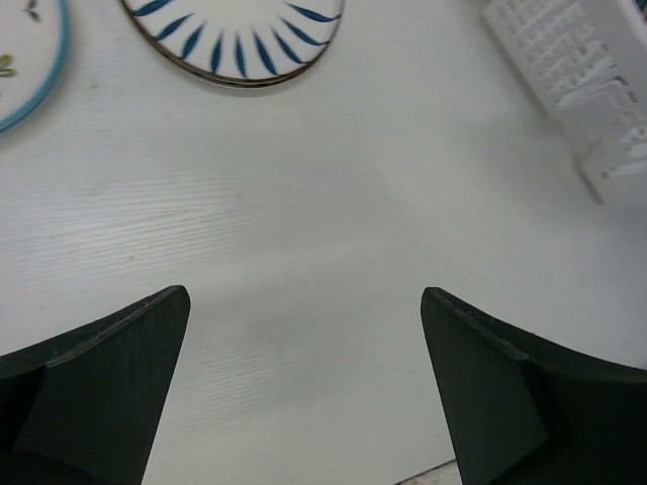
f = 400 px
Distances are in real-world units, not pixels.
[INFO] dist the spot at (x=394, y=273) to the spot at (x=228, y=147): 7.9 inches
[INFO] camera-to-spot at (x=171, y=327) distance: 5.2 inches
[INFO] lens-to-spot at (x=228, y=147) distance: 13.8 inches
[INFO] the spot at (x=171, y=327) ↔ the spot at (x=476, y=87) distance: 17.3 inches
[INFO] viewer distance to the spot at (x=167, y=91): 13.3 inches
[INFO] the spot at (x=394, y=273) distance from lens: 15.7 inches
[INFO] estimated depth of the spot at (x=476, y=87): 17.5 inches
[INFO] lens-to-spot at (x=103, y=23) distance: 12.7 inches
